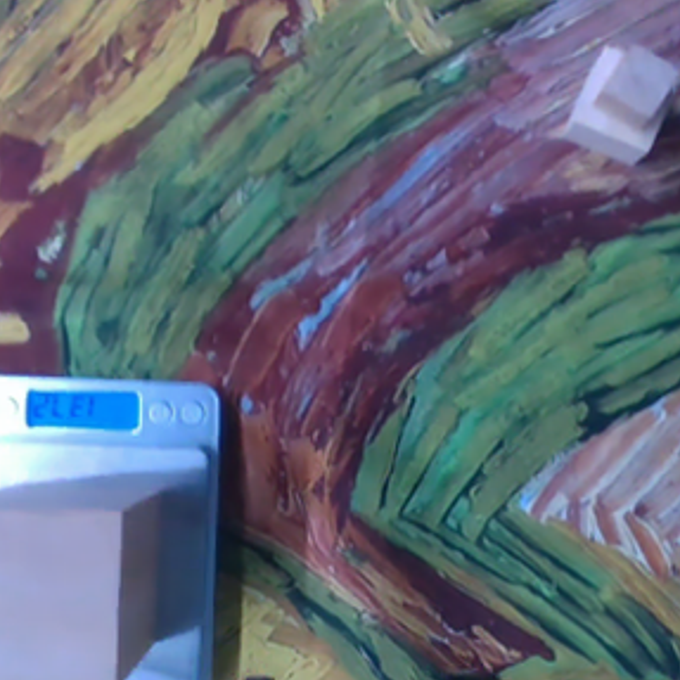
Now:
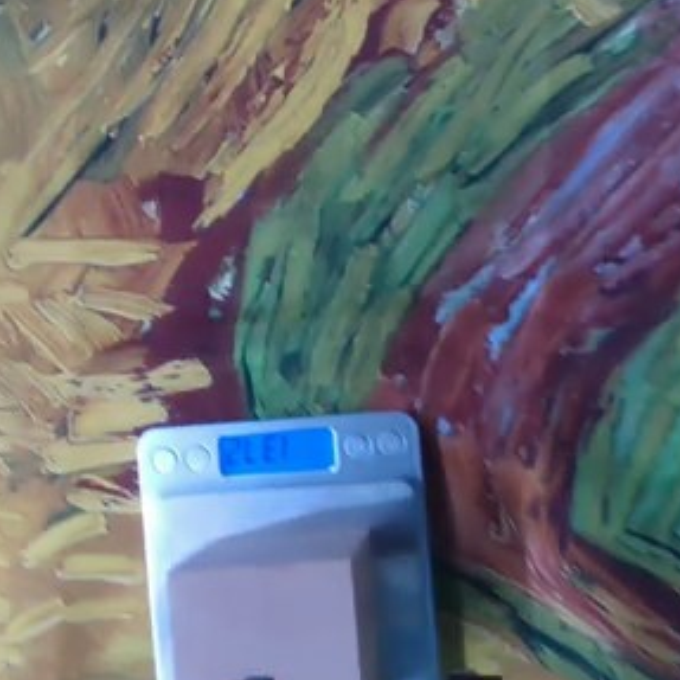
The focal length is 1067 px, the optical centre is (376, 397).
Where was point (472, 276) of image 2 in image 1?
[290, 268]
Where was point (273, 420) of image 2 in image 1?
[85, 379]
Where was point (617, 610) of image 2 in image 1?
[382, 586]
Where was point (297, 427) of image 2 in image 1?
[106, 389]
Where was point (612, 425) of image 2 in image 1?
[401, 419]
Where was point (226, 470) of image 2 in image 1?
[31, 422]
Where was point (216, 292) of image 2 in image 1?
[45, 254]
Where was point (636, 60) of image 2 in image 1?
[460, 91]
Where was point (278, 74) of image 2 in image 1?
[128, 57]
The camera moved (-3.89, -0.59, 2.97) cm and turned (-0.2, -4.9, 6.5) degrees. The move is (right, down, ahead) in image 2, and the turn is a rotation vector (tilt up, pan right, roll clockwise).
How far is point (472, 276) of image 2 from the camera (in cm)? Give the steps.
In image 1: (290, 268)
Lens distortion: small
Without the rotation = (290, 268) rotated by (0.2, 4.9, -6.5) degrees = (367, 270)
Parallax in x = 367 − 472 = -105 px
Pixels from centre = 367 − 376 = -9 px
Depth = (focal length × move right − pixels from centre × move ahead) ÷ parallax = (1067 × (-3.89) − (-9) × 2.97) ÷ (-105) = (-4150.63 − (-26.73)) ÷ (-105) = -4123.9 ÷ (-105) = 39.3 cm
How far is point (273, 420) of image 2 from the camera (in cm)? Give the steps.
In image 1: (85, 379)
Lens distortion: small
Without the rotation = (85, 379) rotated by (0.2, 4.9, -6.5) degrees = (180, 403)
Parallax in x = 180 − 273 = -93 px
Pixels from centre = 180 − 376 = -196 px
Depth = (focal length × move right − pixels from centre × move ahead) ÷ parallax = (1067 × (-3.89) − (-196) × 2.97) ÷ (-93) = (-4150.63 − (-582.12)) ÷ (-93) = -3568.51 ÷ (-93) = 38.4 cm
